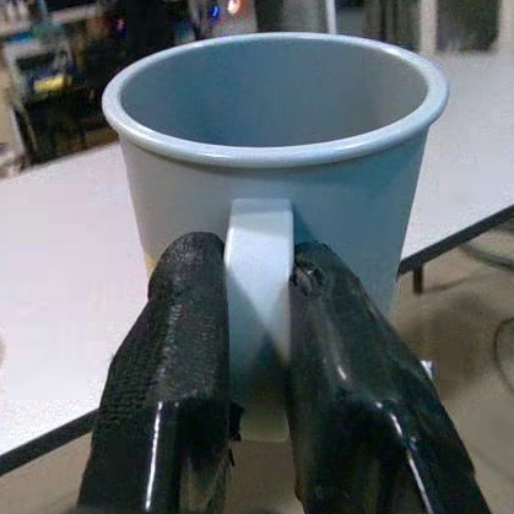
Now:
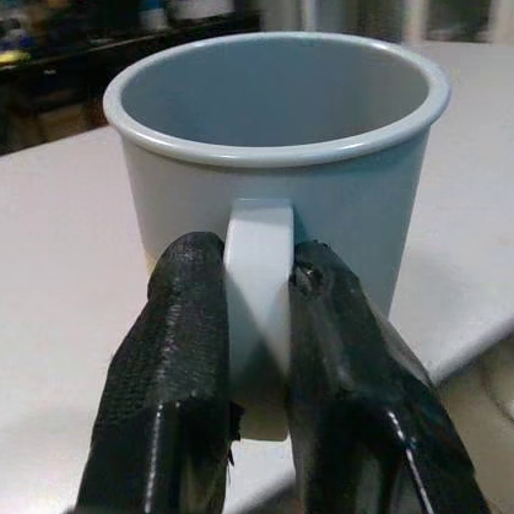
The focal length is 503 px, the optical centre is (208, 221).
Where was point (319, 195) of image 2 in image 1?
moved
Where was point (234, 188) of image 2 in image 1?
moved
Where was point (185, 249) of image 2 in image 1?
on the gripper
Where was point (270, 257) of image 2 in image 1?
moved
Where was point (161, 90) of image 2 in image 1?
moved
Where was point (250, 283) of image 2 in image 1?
moved
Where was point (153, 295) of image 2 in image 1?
on the gripper
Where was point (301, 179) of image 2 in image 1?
moved
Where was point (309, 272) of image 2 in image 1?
on the gripper
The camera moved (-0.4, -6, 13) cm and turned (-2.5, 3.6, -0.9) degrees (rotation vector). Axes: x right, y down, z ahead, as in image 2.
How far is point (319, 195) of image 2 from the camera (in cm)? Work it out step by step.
Match in image 1: it moved, so can't triangulate
Estimated depth ≈ 9.6 cm
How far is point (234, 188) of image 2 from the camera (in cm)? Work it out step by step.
Match in image 1: it moved, so can't triangulate
Estimated depth ≈ 9.5 cm
